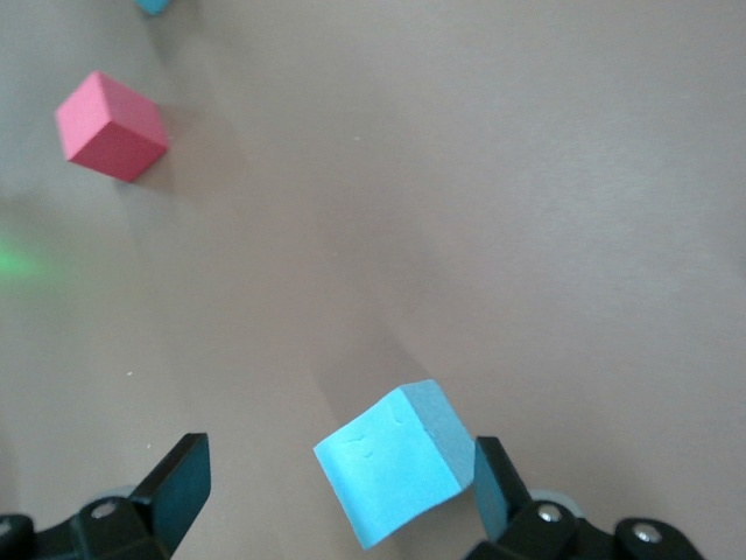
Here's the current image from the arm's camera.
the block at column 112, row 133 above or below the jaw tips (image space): Above.
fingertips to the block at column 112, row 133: 14.1 inches.
